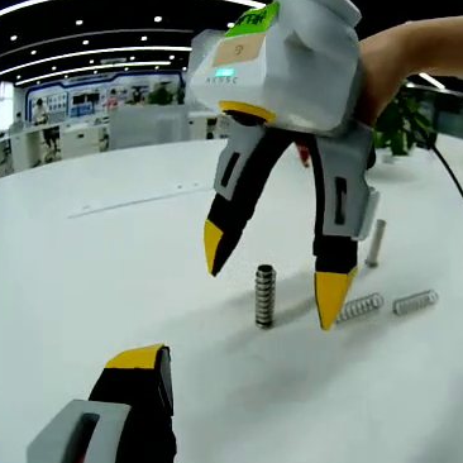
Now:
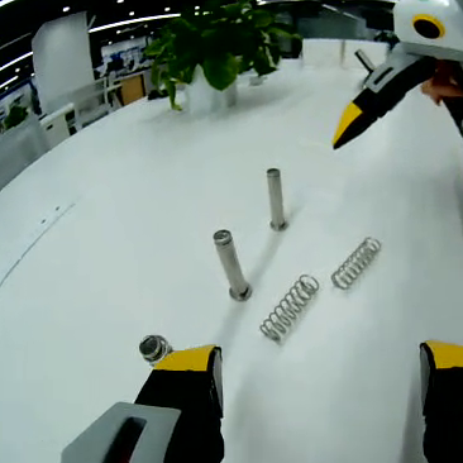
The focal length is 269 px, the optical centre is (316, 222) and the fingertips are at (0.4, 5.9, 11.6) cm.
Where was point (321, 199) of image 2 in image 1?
[409, 259]
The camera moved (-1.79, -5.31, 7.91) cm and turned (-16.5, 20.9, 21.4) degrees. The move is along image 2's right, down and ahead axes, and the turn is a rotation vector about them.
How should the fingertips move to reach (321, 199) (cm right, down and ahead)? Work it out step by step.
Match in image 1: (409, 259)
Lens distortion: small
Corrected for the turn = (409, 259) rotated by (16.5, -20.9, -21.4) degrees = (302, 165)
Disparity in y = 165 − 199 = -34 px
Pixels from centre = 165 − 222 = -57 px
Depth = (focal length × move down − pixels from centre × move ahead) ÷ disparity = (269 × (-5.31) − (-57) × 7.91) ÷ (-34) = (-1428.39 − (-450.87)) ÷ (-34) = -977.52 ÷ (-34) = 28.8 cm
Right of the camera = (x − centre x) × depth ÷ focal length = (321 − 316) × 28.8 ÷ 269 = 0.5 cm
Down from the camera = (y − centre y) × depth ÷ focal length = (199 − 222) × 28.8 ÷ 269 = -2.5 cm
From the fingertips = (right, down, depth) − fingertips = (0.5, -2.5, 28.8) − (0.4, 5.9, 11.6) = (0.1, -8.4, 17.2) cm
Between the fingers? no
